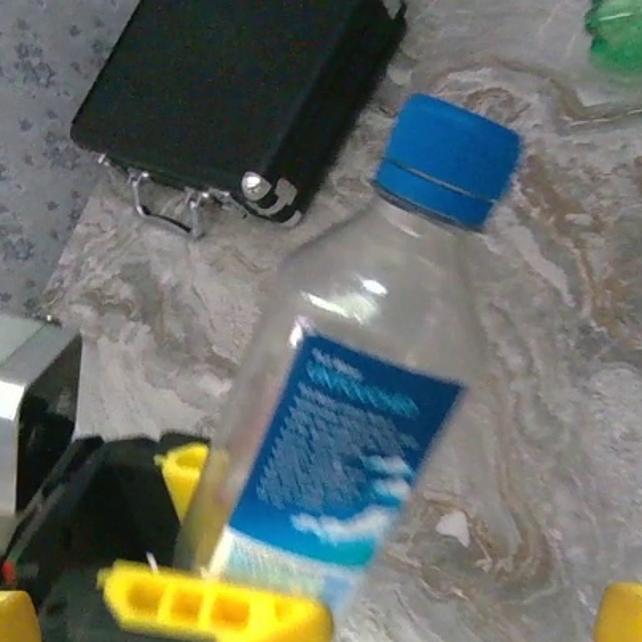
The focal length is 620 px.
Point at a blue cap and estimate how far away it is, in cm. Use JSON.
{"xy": [445, 155], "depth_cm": 13.1}
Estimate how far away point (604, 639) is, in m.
0.093
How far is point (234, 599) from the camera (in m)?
0.169
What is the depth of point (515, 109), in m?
0.432
